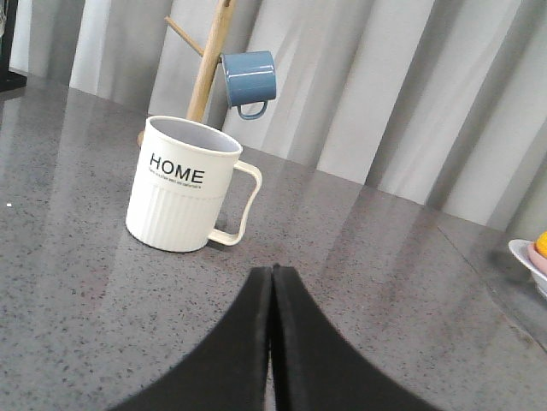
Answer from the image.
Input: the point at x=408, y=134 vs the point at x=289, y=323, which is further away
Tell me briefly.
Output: It's the point at x=408, y=134.
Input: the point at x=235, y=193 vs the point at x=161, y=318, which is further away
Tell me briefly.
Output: It's the point at x=235, y=193.
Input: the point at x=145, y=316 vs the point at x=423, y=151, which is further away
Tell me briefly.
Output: It's the point at x=423, y=151.
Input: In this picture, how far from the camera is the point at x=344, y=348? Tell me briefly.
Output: 7.5 cm, roughly.
